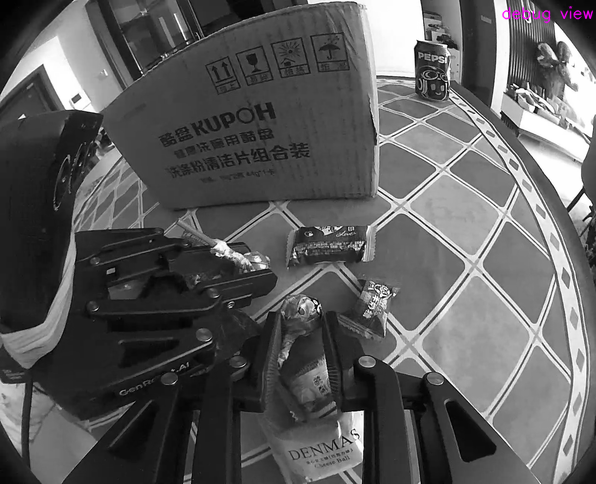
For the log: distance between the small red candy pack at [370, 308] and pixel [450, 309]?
0.056 m

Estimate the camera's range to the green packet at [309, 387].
0.103 m

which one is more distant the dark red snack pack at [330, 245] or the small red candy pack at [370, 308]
the dark red snack pack

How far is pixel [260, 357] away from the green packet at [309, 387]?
0.043 m

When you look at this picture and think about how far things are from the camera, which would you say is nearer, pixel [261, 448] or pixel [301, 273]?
pixel [261, 448]

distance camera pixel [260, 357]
0.078 m

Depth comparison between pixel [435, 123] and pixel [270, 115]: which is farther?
pixel [435, 123]

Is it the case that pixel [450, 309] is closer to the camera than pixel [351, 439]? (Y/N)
N

